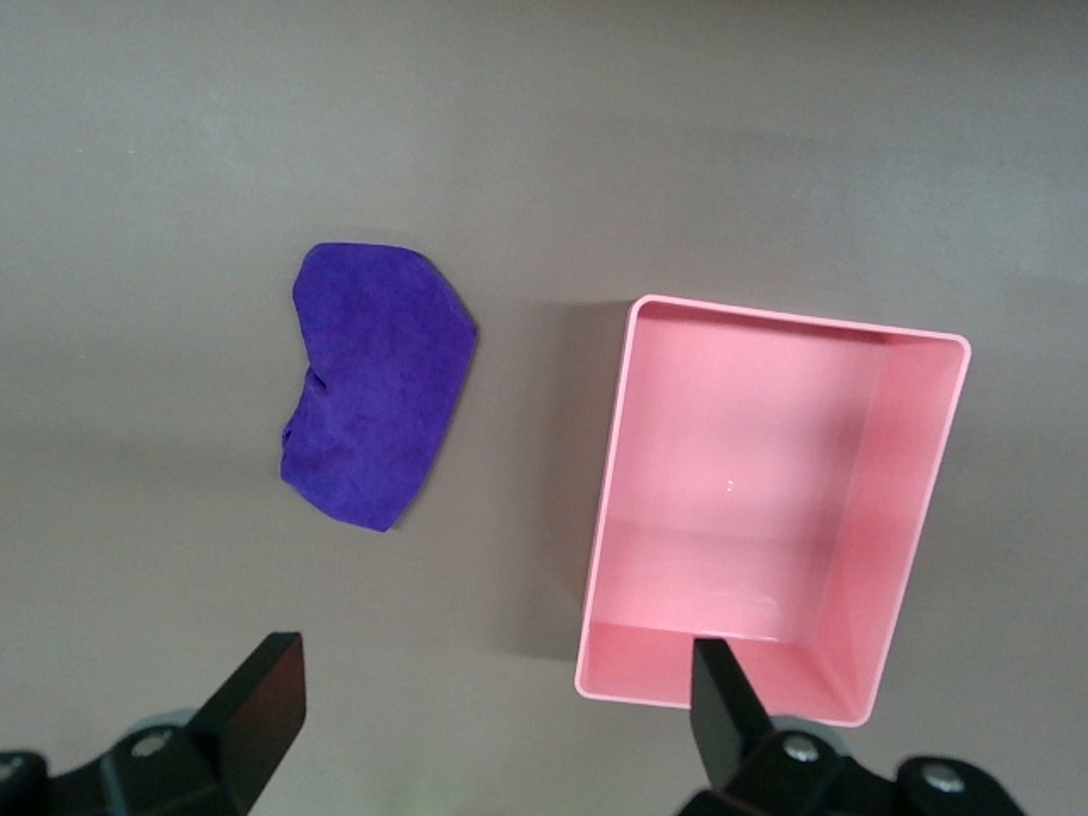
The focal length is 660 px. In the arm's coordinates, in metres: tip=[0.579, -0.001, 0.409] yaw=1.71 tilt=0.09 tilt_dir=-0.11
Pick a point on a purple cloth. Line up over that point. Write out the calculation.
Purple cloth: at (386, 330)
Going straight down, the gripper lands at: (541, 382)
Gap right in the picture: about -0.130 m
Gap up in the picture: about 0.045 m
Picture right, in the arm's axes = (cos(yaw), sin(yaw)) = (cos(1.71), sin(1.71)) = (-0.139, 0.990)
Picture up, in the arm's axes = (-sin(yaw), cos(yaw)) = (-0.990, -0.139)
Move = gap right * picture right + gap up * picture up = -0.130 * (-0.139, 0.990) + 0.045 * (-0.990, -0.139) = (-0.026, -0.135) m
Target = tip + move = (0.579, -0.001) + (-0.026, -0.135) = (0.553, -0.136) m
Length of the move = sqrt((-0.026)^2 + (-0.135)^2) = 0.137 m
Lined up before the move (within 0.02 m)? 0.137 >= 0.02, so no
